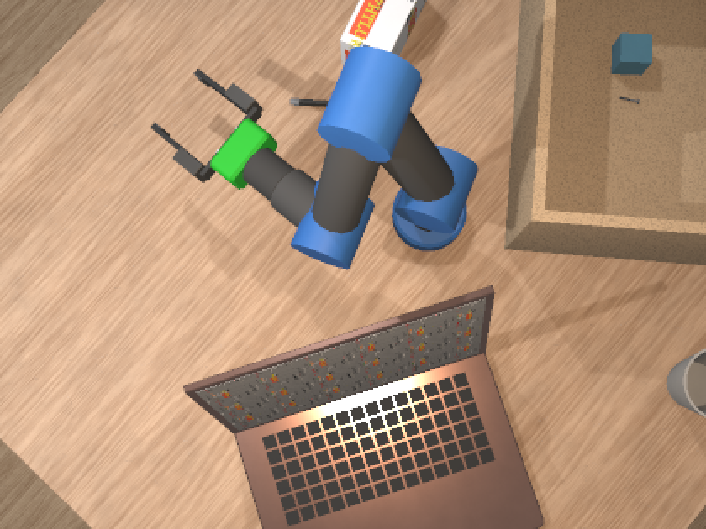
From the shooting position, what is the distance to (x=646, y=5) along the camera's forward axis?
1.034m

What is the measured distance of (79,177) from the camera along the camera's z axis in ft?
3.348

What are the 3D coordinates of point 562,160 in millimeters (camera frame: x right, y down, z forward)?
(267, -133, 1004)

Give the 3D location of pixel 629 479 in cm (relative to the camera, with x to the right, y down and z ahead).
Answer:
(33.3, 26.0, 94.3)

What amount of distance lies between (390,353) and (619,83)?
0.479 m

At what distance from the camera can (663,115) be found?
3.315ft

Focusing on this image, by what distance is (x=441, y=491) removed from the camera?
3.065ft

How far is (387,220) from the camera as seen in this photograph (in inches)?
39.40

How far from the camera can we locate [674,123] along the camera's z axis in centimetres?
100.8

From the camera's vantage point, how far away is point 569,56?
1026 millimetres

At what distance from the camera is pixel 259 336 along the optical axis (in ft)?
3.219

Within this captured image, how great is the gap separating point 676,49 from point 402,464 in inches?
25.11

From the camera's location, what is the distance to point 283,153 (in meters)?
1.018

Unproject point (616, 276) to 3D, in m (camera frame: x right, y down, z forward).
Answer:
(0.328, 0.015, 0.982)
